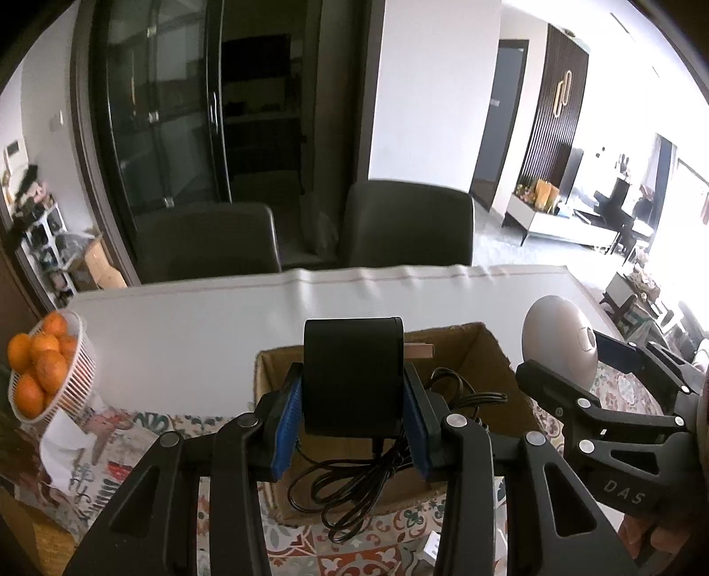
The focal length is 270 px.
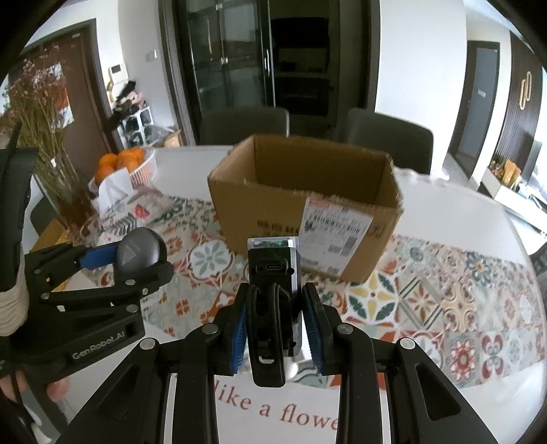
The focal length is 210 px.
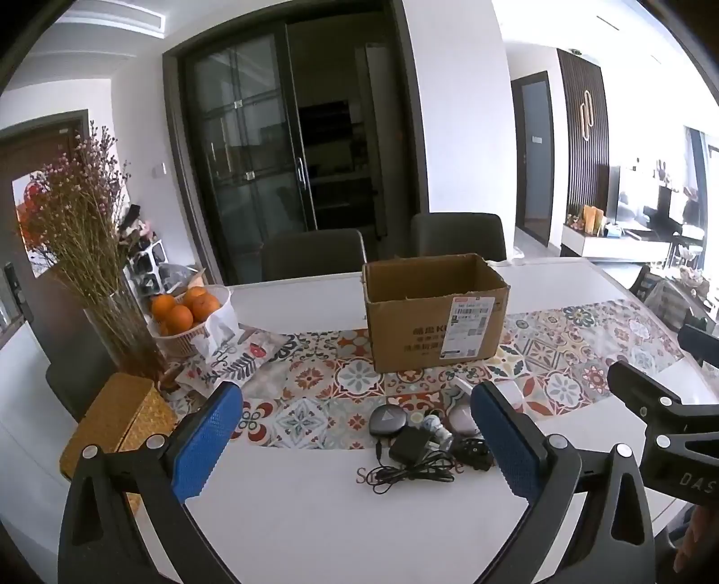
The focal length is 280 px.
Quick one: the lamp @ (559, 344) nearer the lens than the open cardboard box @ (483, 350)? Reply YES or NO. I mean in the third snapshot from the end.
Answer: YES
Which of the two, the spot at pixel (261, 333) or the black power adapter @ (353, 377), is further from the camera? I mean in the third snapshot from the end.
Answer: The spot at pixel (261, 333), I'd say.
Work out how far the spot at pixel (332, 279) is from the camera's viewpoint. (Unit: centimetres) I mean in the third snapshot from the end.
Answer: It's roughly 54.0 cm from the lens.
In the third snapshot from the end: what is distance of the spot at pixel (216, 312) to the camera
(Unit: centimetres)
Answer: Its depth is about 45.9 cm.
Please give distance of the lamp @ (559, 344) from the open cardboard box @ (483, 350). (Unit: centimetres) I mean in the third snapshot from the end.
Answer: Approximately 17.8 cm.
